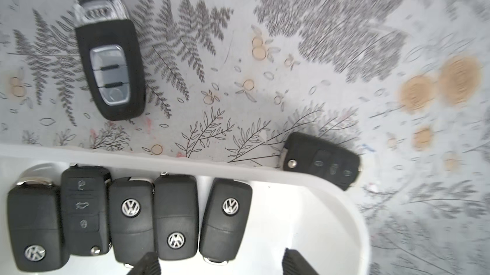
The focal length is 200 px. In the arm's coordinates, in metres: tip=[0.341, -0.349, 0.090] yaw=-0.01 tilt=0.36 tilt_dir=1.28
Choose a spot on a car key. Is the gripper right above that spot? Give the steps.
Car key: at (226, 219)
Spot straight below the gripper: (210, 209)
Gap right in the image ≈ 0.012 m
Gap up in the image ≈ -0.008 m
Image right, in the arm's axes = (cos(yaw), sin(yaw)) = (cos(-0.01), sin(-0.01)) = (1.000, -0.010)
Image up, in the arm's axes = (-sin(yaw), cos(yaw)) = (0.010, 1.000)
Move = gap right * image right + gap up * image up = 0.012 * (1.000, -0.010) + (-0.008) * (0.010, 1.000) = (0.012, -0.008) m
Goal = tip + move = (0.341, -0.349) + (0.012, -0.008) = (0.353, -0.357) m
Length of the move = sqrt(0.012^2 + (-0.008)^2) = 0.014 m
Lined up (within 0.02 m)? 0.014 < 0.02, so yes
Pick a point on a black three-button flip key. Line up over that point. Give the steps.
Black three-button flip key: at (320, 160)
Spot straight below the gripper: (210, 209)
Gap right in the image ≈ 0.085 m
Gap up in the image ≈ 0.034 m
Image right, in the arm's axes = (cos(yaw), sin(yaw)) = (cos(-0.01), sin(-0.01)) = (1.000, -0.010)
Image up, in the arm's axes = (-sin(yaw), cos(yaw)) = (0.010, 1.000)
Move = gap right * image right + gap up * image up = 0.085 * (1.000, -0.010) + 0.034 * (0.010, 1.000) = (0.085, 0.033) m
Goal = tip + move = (0.341, -0.349) + (0.085, 0.033) = (0.426, -0.316) m
Length of the move = sqrt(0.085^2 + 0.033^2) = 0.091 m
Lined up to begin with (within 0.02 m)? 0.091 >= 0.02, so no
